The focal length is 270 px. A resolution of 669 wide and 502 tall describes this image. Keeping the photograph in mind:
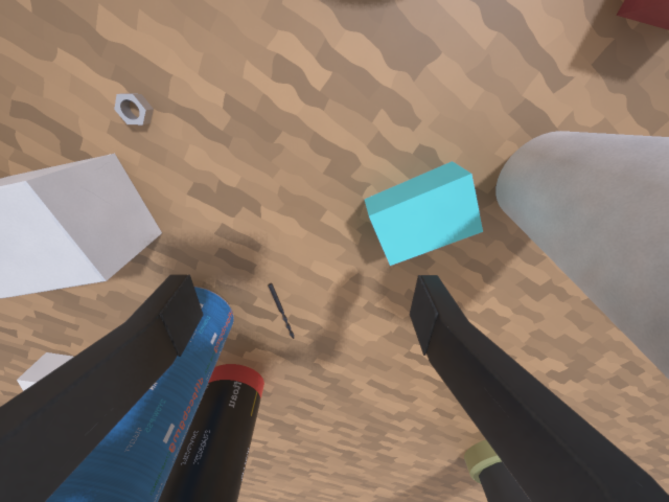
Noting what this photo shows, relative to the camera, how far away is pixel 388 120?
136mm

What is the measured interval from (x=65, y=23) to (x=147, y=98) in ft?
0.125

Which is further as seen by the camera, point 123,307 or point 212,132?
point 123,307

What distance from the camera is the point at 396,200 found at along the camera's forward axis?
13.8cm

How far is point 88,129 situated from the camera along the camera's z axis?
0.453ft

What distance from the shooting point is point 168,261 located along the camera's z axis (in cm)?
18.1

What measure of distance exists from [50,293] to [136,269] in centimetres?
7.3

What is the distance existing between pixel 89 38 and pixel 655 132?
278mm

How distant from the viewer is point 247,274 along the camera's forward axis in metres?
0.187

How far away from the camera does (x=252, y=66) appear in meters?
0.124

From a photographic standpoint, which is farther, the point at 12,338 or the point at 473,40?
the point at 12,338

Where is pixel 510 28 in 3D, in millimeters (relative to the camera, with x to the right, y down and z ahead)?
(77, -97, 117)

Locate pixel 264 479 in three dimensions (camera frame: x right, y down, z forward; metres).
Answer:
(-0.096, 0.315, 0.370)

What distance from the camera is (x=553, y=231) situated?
108mm

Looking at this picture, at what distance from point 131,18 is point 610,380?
0.433 meters

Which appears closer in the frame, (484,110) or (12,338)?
(484,110)

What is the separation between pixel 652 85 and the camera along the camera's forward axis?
0.129 metres
